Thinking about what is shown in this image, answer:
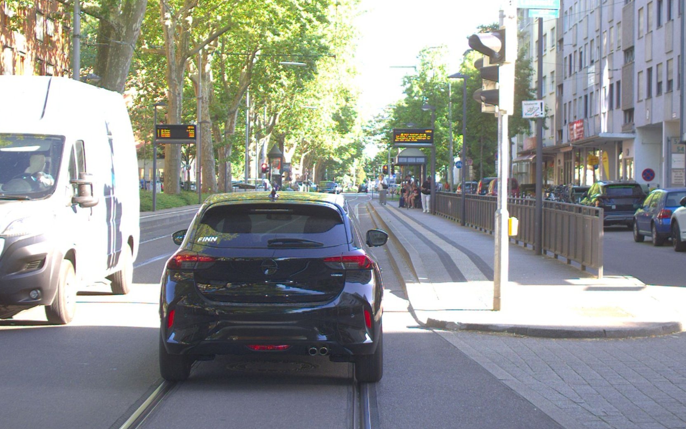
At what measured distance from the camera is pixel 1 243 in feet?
45.9

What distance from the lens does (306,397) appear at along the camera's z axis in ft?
33.2

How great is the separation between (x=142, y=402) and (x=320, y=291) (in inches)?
57.4

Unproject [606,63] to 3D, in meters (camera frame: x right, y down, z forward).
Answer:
(13.90, -7.92, 74.71)

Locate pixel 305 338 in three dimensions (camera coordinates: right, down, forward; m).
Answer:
(-0.26, 0.86, 9.91)

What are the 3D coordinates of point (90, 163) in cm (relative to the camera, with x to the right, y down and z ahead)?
(-277, -55, 1549)

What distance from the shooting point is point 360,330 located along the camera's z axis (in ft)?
32.7

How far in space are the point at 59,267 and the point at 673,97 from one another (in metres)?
46.7

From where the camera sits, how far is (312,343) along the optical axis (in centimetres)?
970

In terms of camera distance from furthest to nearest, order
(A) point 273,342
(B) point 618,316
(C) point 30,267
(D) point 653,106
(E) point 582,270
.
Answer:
1. (D) point 653,106
2. (E) point 582,270
3. (B) point 618,316
4. (C) point 30,267
5. (A) point 273,342

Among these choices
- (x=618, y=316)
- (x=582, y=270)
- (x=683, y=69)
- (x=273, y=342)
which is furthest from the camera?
(x=683, y=69)

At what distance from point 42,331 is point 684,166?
46.1 meters

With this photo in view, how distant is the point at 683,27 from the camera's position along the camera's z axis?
55718 millimetres

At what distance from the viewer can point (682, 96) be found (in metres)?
55.7

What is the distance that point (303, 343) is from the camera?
9.92 metres

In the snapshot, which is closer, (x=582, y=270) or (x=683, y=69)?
(x=582, y=270)

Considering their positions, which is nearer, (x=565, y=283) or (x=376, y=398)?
(x=376, y=398)

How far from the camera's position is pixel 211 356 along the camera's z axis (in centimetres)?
992

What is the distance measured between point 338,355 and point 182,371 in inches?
44.5

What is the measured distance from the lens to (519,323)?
47.0 ft

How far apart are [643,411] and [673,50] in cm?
5026

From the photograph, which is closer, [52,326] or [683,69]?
[52,326]

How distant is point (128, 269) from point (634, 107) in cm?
5207
